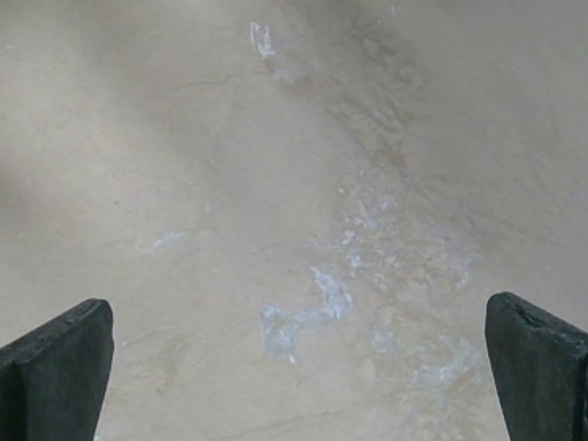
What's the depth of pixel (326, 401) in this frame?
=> 35.6 cm
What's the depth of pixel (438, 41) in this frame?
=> 39.6 cm
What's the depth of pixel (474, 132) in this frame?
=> 38.7 cm
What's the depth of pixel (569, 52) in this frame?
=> 40.0 cm
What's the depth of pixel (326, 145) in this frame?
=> 38.1 cm
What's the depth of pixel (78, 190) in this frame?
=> 36.9 cm
